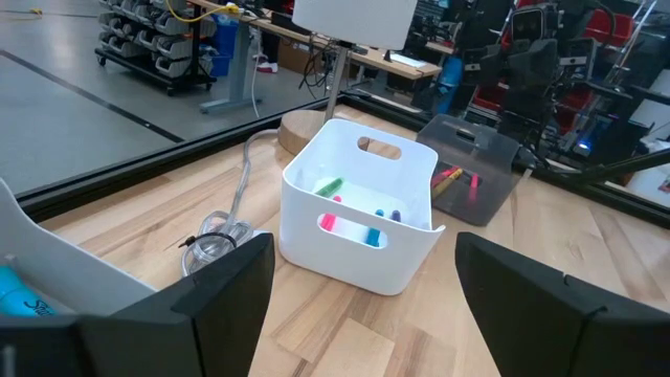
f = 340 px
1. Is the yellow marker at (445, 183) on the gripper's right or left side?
Right
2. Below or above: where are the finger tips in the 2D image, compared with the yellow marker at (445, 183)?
Below
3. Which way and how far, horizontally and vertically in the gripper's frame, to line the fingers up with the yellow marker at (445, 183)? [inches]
Right 5 inches, then down 3 inches
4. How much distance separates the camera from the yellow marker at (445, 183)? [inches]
18 inches
